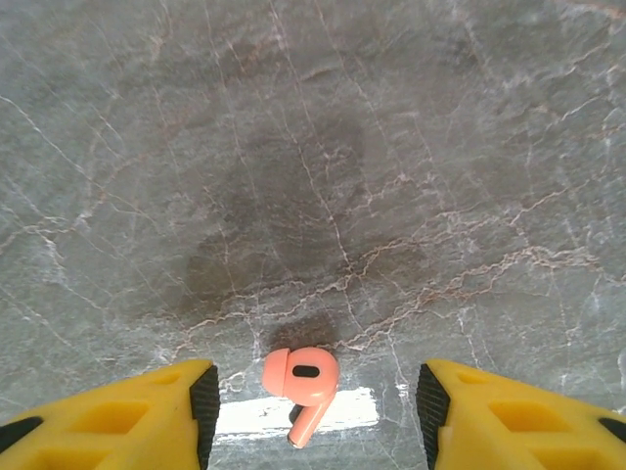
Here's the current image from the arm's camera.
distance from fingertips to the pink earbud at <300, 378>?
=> 1.3 centimeters
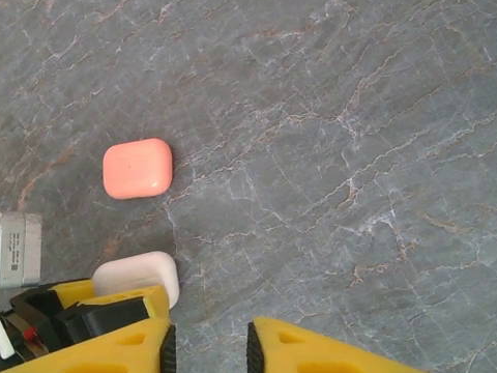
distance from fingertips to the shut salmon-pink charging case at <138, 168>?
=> 23.1 centimeters
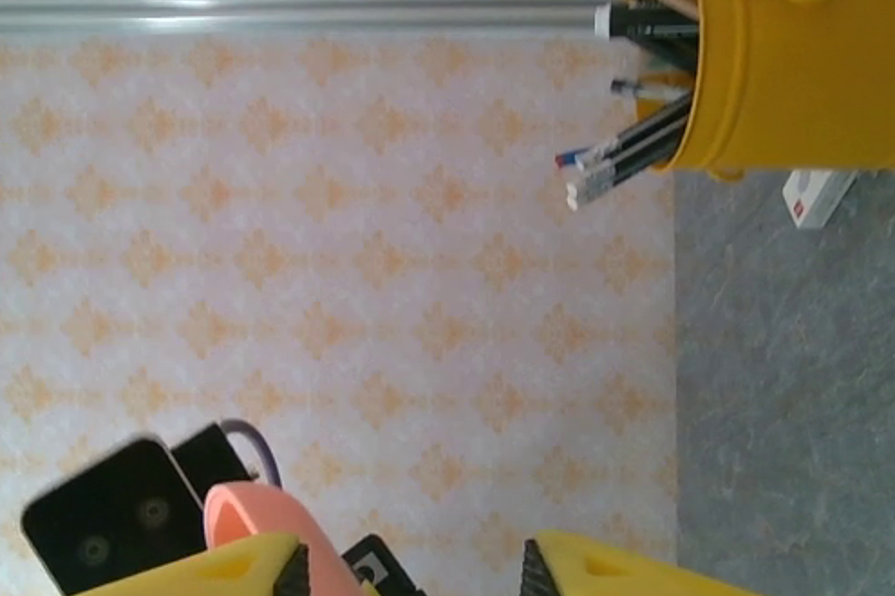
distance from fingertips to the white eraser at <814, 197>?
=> 36.9 centimeters
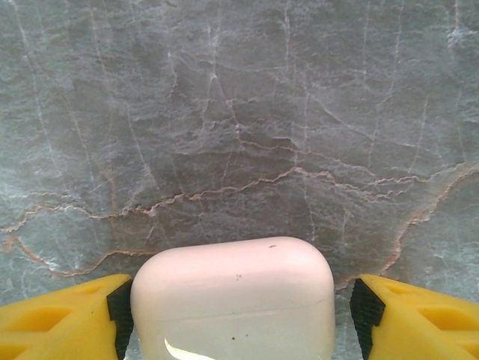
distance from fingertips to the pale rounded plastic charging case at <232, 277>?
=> 1.9 centimeters
